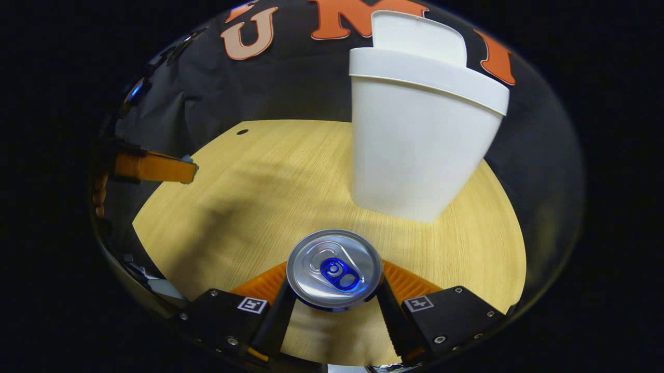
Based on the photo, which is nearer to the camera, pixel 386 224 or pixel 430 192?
pixel 430 192

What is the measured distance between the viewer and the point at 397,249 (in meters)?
0.228

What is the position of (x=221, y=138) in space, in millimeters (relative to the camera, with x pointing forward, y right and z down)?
(548, -468, -250)

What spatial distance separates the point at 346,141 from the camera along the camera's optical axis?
18.09 inches

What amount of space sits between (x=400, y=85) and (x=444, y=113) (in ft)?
0.184

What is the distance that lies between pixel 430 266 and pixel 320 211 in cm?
21.3

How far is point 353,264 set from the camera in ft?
0.356

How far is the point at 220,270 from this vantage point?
0.193m

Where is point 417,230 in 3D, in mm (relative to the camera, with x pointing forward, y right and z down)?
(252, 146, 76)

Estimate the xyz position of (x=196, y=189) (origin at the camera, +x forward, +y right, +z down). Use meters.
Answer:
(0.322, -0.352, -0.004)

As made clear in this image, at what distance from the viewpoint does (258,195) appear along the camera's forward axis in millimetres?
314

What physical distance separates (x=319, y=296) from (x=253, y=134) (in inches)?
24.23

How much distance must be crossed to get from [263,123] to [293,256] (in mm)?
685

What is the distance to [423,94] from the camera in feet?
0.394

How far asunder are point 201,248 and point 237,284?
0.365 feet

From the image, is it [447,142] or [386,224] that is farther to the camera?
[386,224]

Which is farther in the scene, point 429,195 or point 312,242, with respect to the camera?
point 429,195

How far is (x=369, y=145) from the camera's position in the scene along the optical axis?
20.1 cm

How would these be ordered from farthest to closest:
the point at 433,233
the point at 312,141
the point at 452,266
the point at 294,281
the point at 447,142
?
the point at 312,141
the point at 433,233
the point at 452,266
the point at 447,142
the point at 294,281

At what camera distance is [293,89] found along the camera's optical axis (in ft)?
1.589

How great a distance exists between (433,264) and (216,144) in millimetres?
769

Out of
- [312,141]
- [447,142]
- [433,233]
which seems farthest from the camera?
[312,141]

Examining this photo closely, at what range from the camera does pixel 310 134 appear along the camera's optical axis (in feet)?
1.637
